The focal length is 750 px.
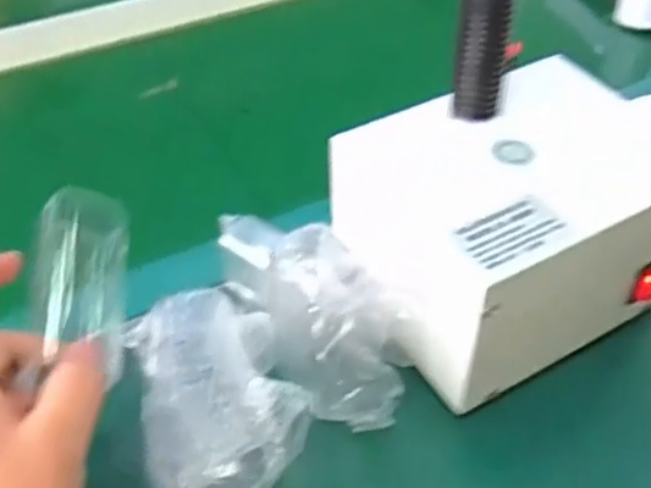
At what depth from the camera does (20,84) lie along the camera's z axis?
674 mm

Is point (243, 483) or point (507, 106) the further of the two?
point (507, 106)

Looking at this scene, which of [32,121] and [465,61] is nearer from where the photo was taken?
[465,61]

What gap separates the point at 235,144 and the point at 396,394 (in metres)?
0.418

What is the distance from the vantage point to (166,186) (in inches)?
29.47

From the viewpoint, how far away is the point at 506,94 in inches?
16.67

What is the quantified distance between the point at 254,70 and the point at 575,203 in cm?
43.4

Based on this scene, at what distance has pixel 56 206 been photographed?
39.2 centimetres

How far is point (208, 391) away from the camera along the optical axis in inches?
14.49

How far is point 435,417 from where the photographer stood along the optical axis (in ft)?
1.304

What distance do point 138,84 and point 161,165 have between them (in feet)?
0.279

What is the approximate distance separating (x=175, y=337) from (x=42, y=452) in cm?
12.0

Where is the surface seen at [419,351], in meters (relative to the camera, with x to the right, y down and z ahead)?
(0.050, 0.058, 0.401)

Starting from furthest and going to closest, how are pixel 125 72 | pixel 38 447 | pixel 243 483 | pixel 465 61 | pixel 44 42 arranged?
1. pixel 44 42
2. pixel 125 72
3. pixel 465 61
4. pixel 243 483
5. pixel 38 447

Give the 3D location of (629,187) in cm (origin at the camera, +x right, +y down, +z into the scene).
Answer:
(15.0, -2.8, 36.6)

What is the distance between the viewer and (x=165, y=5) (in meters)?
0.798

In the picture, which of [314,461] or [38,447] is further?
[314,461]

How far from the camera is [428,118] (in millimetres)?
408

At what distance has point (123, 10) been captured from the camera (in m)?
0.784

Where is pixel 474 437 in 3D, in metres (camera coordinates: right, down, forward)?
(0.079, 0.102, 0.395)

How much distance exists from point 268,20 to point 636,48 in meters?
0.354

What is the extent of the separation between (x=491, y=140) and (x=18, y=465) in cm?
26.8

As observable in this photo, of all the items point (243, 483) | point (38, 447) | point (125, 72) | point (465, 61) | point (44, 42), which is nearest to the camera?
point (38, 447)
